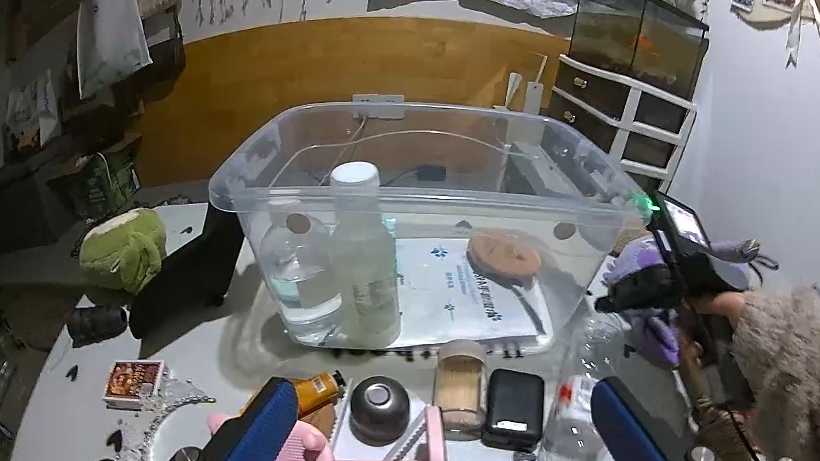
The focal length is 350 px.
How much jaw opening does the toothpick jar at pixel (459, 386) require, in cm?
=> 4.8 cm
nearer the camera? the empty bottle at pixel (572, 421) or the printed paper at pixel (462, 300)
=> the empty bottle
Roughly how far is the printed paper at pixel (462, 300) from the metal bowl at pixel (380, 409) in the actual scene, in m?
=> 0.126 m
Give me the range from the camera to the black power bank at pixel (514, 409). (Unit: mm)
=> 316 mm
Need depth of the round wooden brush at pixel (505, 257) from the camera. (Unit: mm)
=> 290 mm
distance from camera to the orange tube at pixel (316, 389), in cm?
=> 30.7 cm
